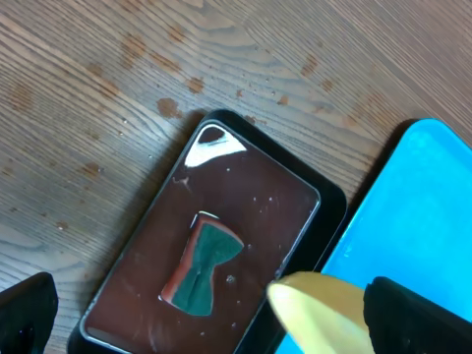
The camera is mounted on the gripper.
Input: Tell me how much farther the gripper must advance to line up with the dark tray at <262, 338>.
Output: approximately 170 millimetres
Input: Operator question: how far should I jog the arm left/right and up/down to center on the dark tray at <262, 338>?
Output: right 57 millimetres, down 247 millimetres
Input: How far across, left or right, is the green-and-rust sponge from the jaws?
Output: right 2 millimetres
Input: What is the forward (approach-axis) distance from the jaw tips to the green-and-rust sponge?
Output: approximately 187 millimetres
